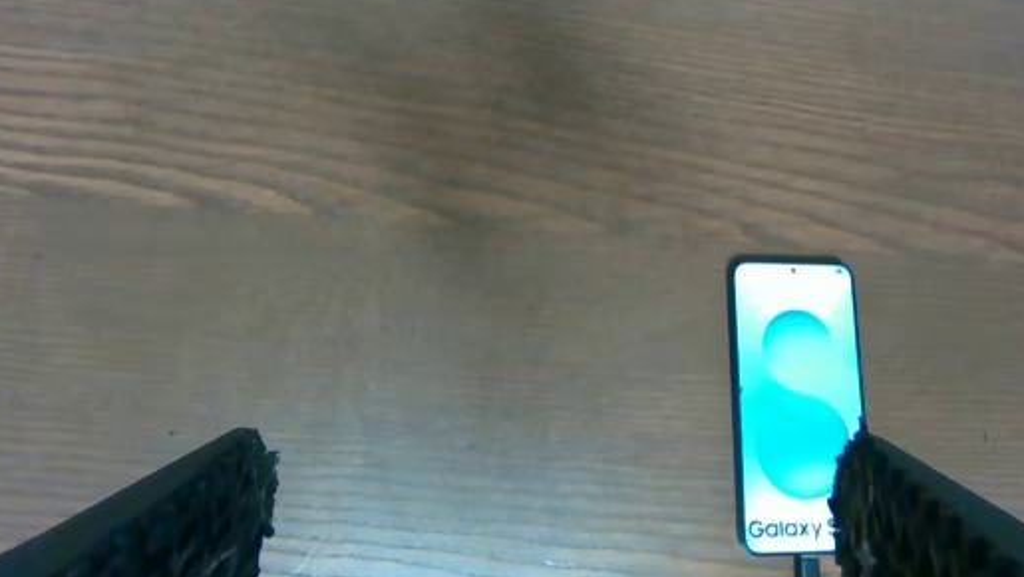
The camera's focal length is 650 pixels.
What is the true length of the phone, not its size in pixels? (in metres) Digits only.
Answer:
0.158
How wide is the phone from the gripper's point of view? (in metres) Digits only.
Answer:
0.074
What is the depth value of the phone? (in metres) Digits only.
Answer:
0.367
